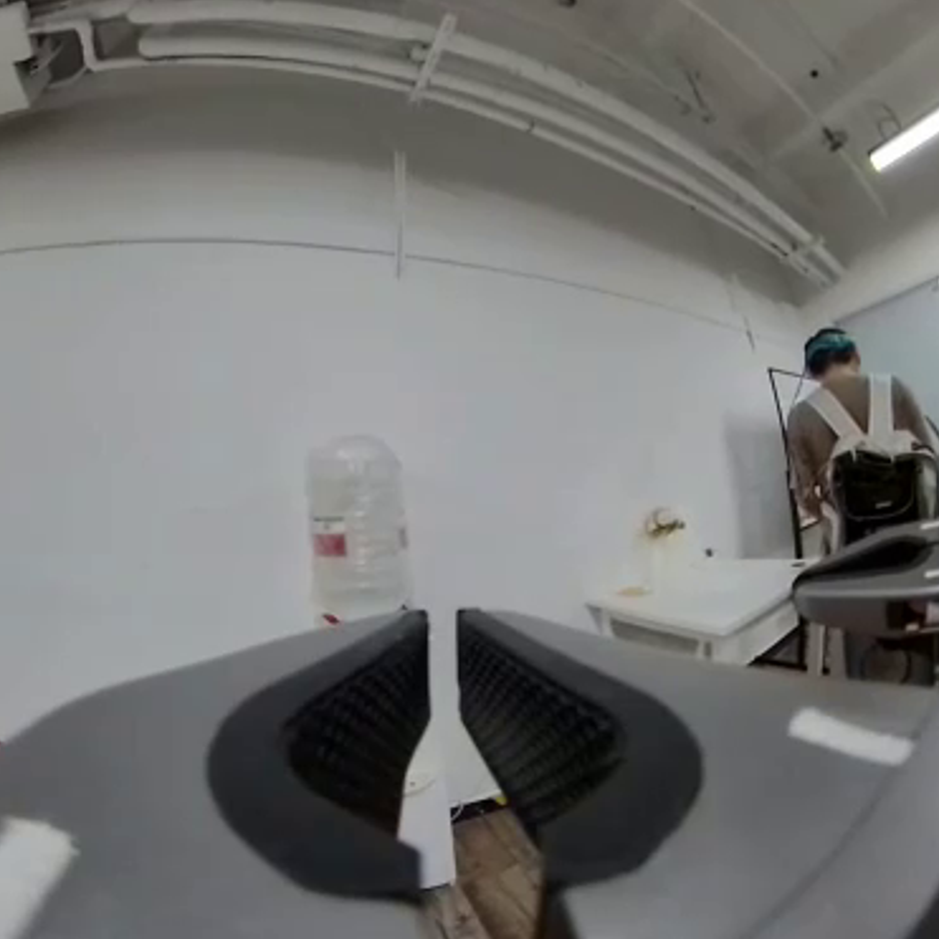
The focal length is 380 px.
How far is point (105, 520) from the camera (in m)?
0.89
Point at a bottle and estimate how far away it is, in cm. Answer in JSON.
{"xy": [353, 474], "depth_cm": 92.0}
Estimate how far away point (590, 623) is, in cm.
131.0
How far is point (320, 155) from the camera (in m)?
1.41
